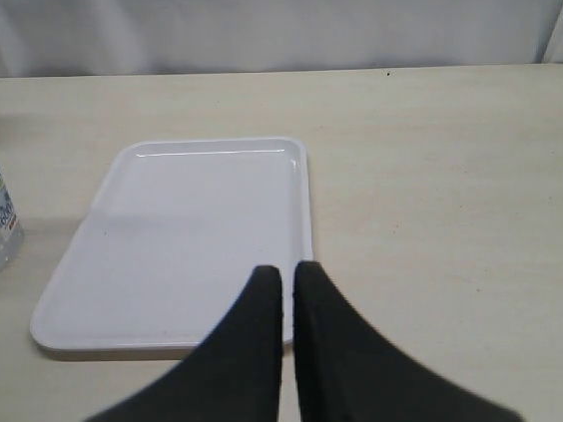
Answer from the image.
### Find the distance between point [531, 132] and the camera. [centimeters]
about 53.5cm

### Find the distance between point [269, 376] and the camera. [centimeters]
about 7.0cm

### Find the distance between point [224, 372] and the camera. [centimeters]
about 7.0cm

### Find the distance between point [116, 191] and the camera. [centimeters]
about 46.0cm

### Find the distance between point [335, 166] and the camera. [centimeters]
about 49.0cm

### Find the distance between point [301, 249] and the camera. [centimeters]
about 39.1cm

